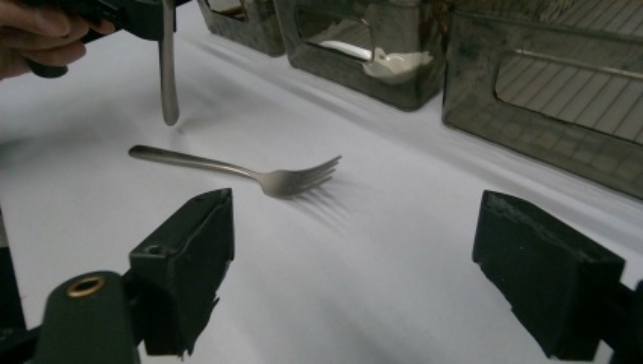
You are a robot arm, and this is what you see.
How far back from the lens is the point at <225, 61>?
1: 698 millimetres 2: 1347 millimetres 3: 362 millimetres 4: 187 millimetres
3
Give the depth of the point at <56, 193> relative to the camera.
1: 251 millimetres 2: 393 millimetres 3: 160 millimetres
1
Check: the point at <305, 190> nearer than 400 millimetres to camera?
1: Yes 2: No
1
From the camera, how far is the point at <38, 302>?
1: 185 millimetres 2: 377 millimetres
1
